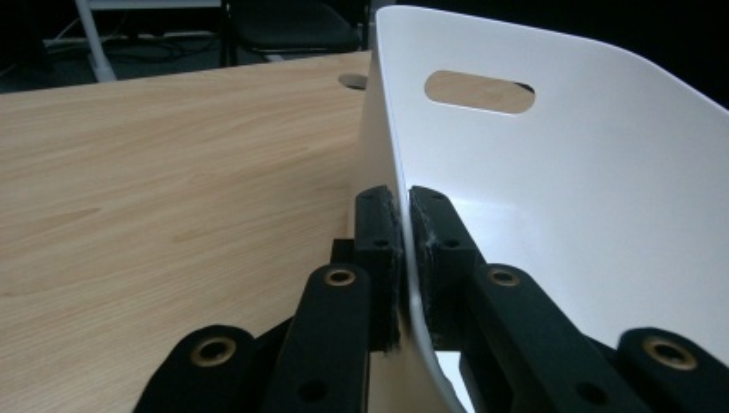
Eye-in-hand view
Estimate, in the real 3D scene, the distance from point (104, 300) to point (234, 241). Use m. 0.082
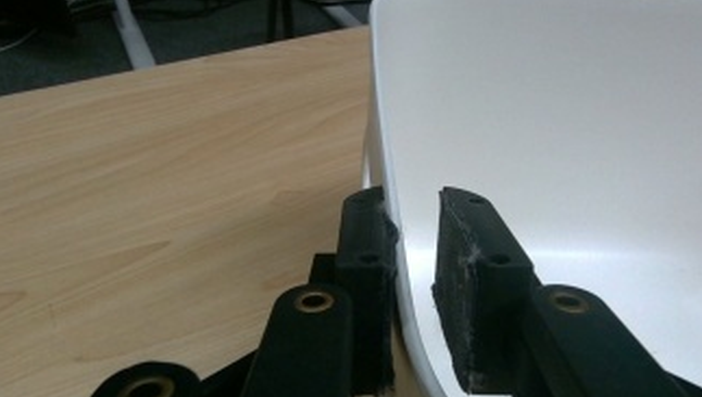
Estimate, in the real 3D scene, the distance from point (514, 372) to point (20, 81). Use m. 1.744
